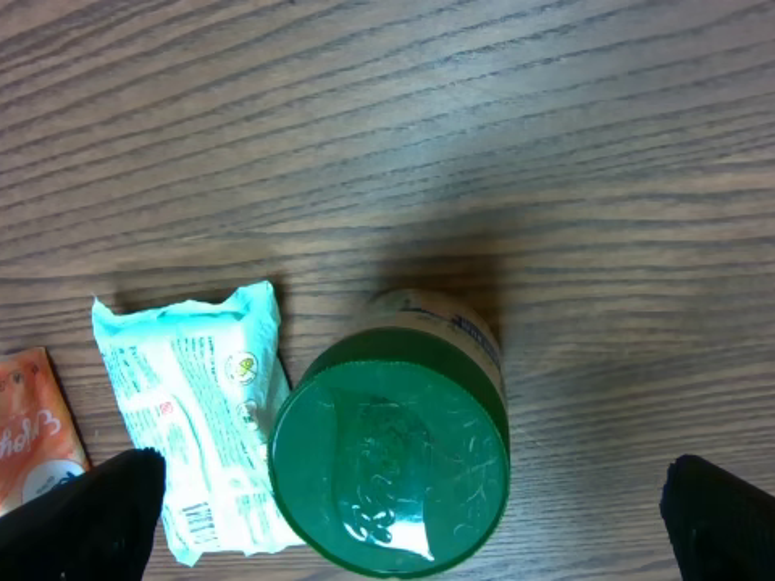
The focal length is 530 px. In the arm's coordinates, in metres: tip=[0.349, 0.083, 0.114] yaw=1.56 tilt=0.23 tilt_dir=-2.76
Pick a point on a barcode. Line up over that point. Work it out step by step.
Barcode: at (197, 514)
Going straight down, the gripper lands at: (429, 398)
Offset right in the image ~ -0.104 m
Offset up in the image ~ -0.091 m
Image right, in the arm's axes = (cos(yaw), sin(yaw)) = (cos(1.56), sin(1.56)) = (0.011, 1.000)
Image up, in the arm's axes = (-sin(yaw), cos(yaw)) = (-1.000, 0.011)
Move = offset right * image right + offset up * image up = -0.104 * (0.011, 1.000) + (-0.091) * (-1.000, 0.011) = (0.090, -0.105) m
New position = tip + move = (0.349, 0.083) + (0.090, -0.105) = (0.439, -0.022) m
Distance to move = sqrt(0.090**2 + (-0.105)**2) = 0.138 m
Lined up already (within 0.02 m)? 0.138 >= 0.02, so no
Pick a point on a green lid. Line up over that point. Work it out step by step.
Green lid: at (391, 468)
Going straight down, the gripper lands at: (429, 398)
Offset right in the image ~ -0.009 m
Offset up in the image ~ -0.019 m
Image right, in the arm's axes = (cos(yaw), sin(yaw)) = (cos(1.56), sin(1.56)) = (0.011, 1.000)
Image up, in the arm's axes = (-sin(yaw), cos(yaw)) = (-1.000, 0.011)
Move = offset right * image right + offset up * image up = -0.009 * (0.011, 1.000) + (-0.019) * (-1.000, 0.011) = (0.019, -0.009) m
New position = tip + move = (0.349, 0.083) + (0.019, -0.009) = (0.368, 0.074) m
Distance to move = sqrt(0.019**2 + (-0.009)**2) = 0.021 m
Lined up already (within 0.02 m)? 0.021 >= 0.02, so no
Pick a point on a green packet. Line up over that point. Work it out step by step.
Green packet: at (189, 352)
Going straight down, the gripper lands at: (429, 398)
Offset right in the image ~ -0.095 m
Offset up in the image ~ -0.013 m (measured parallel to the ground, though from here the point appears above the landing spot)
Image right, in the arm's axes = (cos(yaw), sin(yaw)) = (cos(1.56), sin(1.56)) = (0.011, 1.000)
Image up, in the arm's axes = (-sin(yaw), cos(yaw)) = (-1.000, 0.011)
Move = offset right * image right + offset up * image up = -0.095 * (0.011, 1.000) + (-0.013) * (-1.000, 0.011) = (0.012, -0.095) m
New position = tip + move = (0.349, 0.083) + (0.012, -0.095) = (0.361, -0.012) m
Distance to move = sqrt(0.012**2 + (-0.095)**2) = 0.096 m
Lined up already (within 0.02 m)? 0.096 >= 0.02, so no
